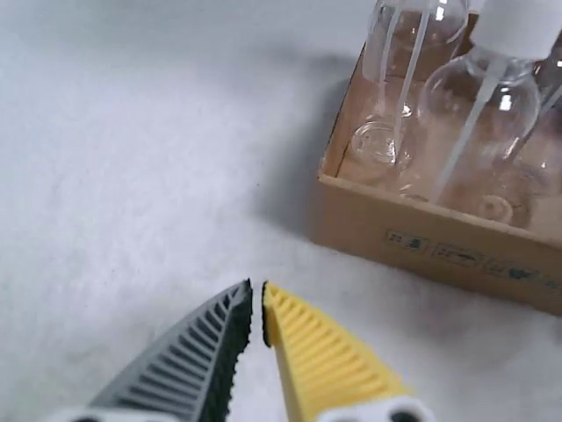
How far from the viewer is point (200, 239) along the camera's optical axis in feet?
0.863

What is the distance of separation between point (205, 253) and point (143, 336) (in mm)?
61

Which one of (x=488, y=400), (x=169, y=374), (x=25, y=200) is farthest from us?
(x=25, y=200)

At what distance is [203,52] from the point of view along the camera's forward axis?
36.9 centimetres

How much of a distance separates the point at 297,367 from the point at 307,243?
0.165 m

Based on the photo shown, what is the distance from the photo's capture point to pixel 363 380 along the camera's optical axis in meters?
0.092

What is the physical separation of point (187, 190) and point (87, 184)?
7.5 cm

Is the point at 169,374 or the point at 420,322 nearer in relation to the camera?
the point at 169,374

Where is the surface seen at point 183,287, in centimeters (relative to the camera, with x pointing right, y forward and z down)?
(-6.2, 24.5, 4.7)

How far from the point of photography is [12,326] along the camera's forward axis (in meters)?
0.233

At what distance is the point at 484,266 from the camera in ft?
0.719

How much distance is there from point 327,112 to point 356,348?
10.03 inches

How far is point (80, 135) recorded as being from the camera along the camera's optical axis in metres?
0.319

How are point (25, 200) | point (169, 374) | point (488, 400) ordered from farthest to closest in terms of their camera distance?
1. point (25, 200)
2. point (488, 400)
3. point (169, 374)

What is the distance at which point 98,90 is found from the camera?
346 millimetres

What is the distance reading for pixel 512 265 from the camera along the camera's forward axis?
210 millimetres

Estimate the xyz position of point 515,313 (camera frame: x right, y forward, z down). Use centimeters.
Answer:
(13.6, 23.4, 6.0)

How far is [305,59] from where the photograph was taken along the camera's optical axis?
1.182 ft

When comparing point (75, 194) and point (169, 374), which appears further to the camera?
point (75, 194)

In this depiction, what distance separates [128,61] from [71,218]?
17.0cm

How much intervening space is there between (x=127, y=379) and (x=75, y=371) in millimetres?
160

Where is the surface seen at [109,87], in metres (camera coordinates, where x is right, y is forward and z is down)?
(-0.152, 0.349, -0.109)
